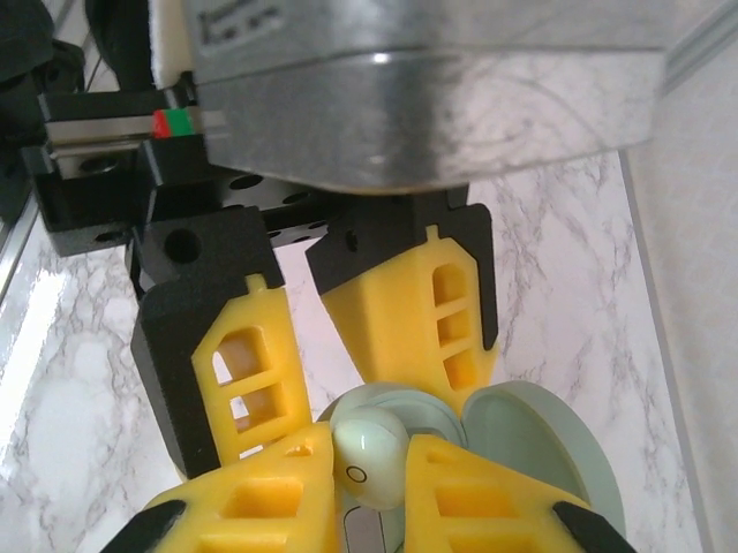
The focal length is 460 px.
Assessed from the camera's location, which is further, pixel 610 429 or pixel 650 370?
pixel 650 370

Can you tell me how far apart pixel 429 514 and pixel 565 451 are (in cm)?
3.9

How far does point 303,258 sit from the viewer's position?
0.457 meters

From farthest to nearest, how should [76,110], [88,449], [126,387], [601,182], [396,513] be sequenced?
[601,182] → [126,387] → [88,449] → [396,513] → [76,110]

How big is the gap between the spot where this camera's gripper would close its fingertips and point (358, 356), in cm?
4.5

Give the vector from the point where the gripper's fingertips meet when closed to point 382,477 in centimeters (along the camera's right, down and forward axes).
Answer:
(0.2, 0.1, -0.9)

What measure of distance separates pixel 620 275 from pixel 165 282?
2.136 feet

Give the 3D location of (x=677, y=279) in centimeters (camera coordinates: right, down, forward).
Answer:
(42.3, -0.1, 62.0)

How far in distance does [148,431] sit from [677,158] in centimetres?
74.8

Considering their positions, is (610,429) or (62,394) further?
(610,429)

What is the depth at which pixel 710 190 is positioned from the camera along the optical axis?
1.956 ft

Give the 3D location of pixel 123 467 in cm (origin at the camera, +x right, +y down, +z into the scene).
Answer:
(-18.6, 14.2, 34.2)

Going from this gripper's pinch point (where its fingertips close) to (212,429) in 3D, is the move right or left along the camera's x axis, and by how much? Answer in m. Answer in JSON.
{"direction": "left", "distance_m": 0.028}

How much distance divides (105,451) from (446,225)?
1.150 feet

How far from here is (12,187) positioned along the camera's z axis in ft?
1.254

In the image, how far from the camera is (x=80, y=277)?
38.0 cm

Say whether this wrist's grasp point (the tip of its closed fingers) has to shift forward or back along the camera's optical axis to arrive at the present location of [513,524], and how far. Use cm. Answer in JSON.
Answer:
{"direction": "back", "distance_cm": 3.5}

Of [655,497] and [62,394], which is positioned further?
[655,497]

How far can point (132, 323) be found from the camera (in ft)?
1.251

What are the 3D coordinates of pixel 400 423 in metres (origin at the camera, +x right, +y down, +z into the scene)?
(0.006, 0.028, 0.090)

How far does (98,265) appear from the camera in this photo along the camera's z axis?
0.389 m

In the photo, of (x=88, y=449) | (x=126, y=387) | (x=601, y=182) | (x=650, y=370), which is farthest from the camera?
(x=601, y=182)

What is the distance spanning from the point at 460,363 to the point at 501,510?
5.2 cm

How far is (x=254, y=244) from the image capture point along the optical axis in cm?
8.4

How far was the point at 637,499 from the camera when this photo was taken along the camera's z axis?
1.598 ft

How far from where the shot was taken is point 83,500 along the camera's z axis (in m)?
0.327

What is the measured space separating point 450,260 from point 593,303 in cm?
53.4
